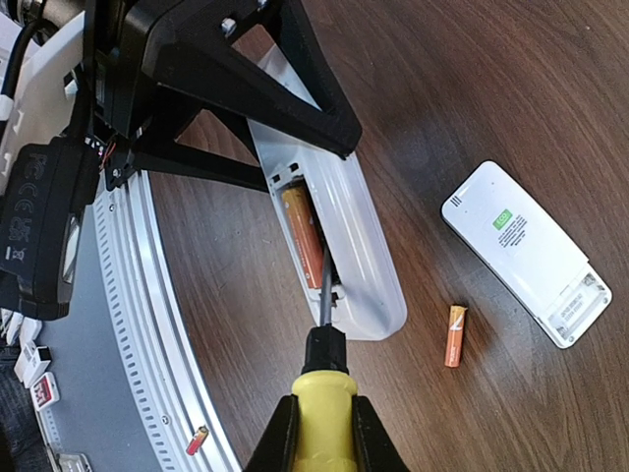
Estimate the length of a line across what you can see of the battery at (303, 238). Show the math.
Physical size ≈ 1.1 cm
Endpoints: (294, 241), (317, 234)
Size in pixels = √((317 - 294)² + (241 - 234)²) = 24 px
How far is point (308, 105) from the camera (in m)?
0.107
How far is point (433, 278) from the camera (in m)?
0.230
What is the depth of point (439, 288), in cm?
22.7
